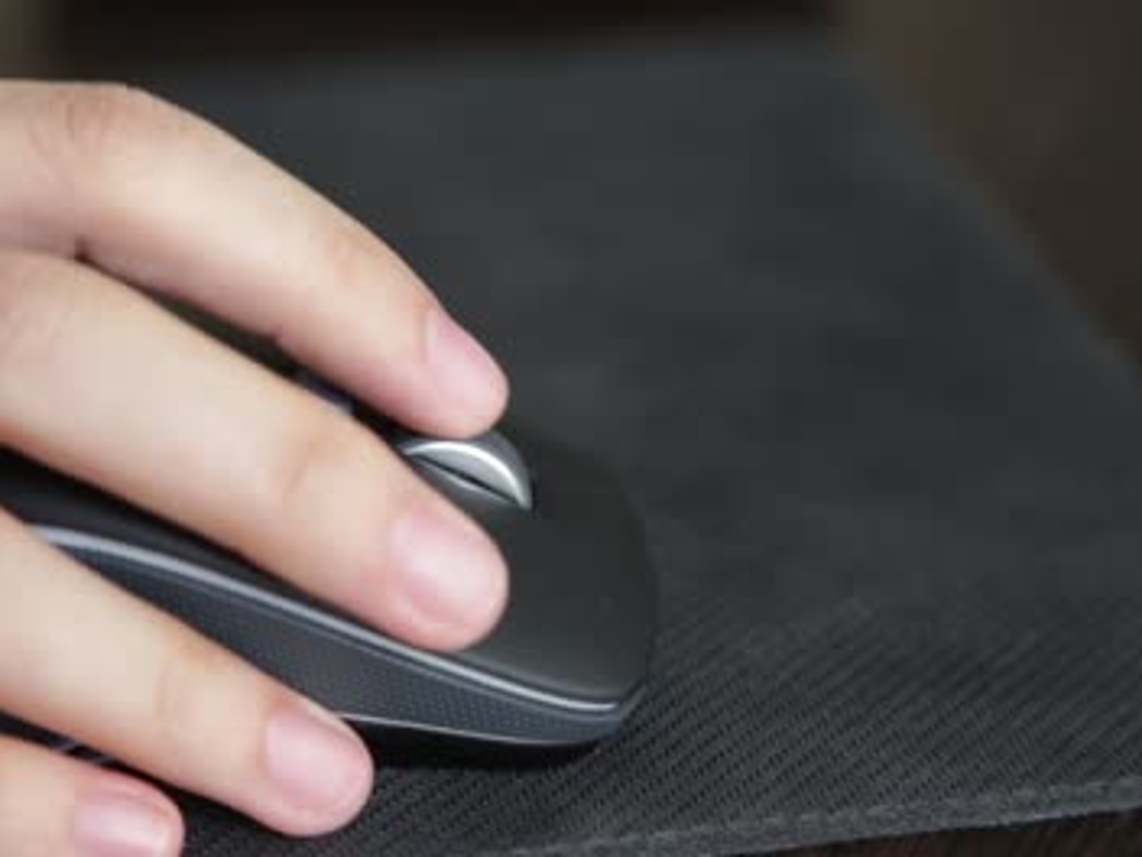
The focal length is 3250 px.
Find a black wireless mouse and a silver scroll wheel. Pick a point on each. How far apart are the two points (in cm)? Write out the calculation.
Black wireless mouse: pixel (329, 650), depth ~ 29.1 cm
Silver scroll wheel: pixel (452, 456), depth ~ 30.4 cm
Offset in the image plane ~ 2.1 cm
Depth offset = 30.4 - 29.1 = 1.3 cm
Straight-line distance = sqrt(offset in the image plane**2 + depth offset**2) = sqrt(2.1**2 + 1.3**2) = 2.5 cm
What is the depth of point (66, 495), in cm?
29.0
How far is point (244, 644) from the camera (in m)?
0.29
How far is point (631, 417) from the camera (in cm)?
37.2
